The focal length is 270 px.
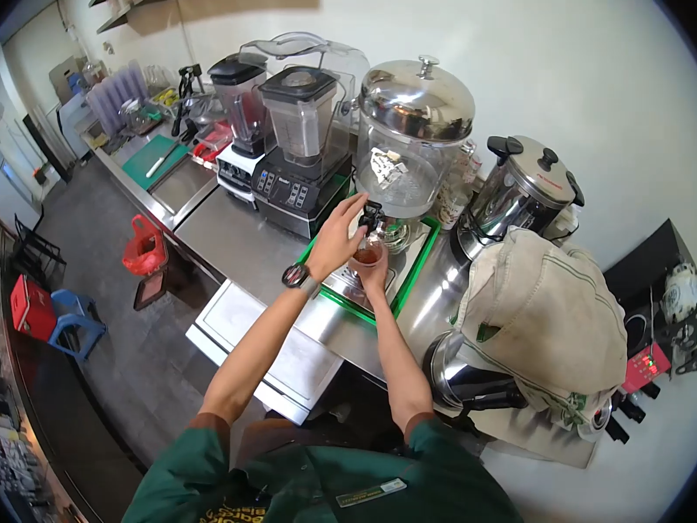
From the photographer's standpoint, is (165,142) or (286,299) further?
(165,142)

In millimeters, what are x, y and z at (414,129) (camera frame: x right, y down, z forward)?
(117, -230, 416)

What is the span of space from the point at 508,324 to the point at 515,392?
0.459 ft

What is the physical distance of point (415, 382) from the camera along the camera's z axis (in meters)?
0.424

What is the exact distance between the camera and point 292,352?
698 mm

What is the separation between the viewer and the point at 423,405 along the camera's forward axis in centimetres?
38.8

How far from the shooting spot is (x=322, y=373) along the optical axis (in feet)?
2.219

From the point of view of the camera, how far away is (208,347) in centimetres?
68.1

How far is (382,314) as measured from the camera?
0.554m

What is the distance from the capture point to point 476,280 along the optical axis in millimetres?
340

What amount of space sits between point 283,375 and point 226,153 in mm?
704

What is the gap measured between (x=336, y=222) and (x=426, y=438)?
367 mm

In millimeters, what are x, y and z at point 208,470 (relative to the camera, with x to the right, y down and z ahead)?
(-145, 223, 189)

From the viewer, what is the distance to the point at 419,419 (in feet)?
1.175

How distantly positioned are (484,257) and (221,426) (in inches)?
17.00

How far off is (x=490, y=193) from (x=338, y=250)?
48.0cm

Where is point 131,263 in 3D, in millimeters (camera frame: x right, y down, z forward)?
(-1134, 10, 1061)

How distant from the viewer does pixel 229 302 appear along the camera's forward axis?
746 millimetres

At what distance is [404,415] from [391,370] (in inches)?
3.77
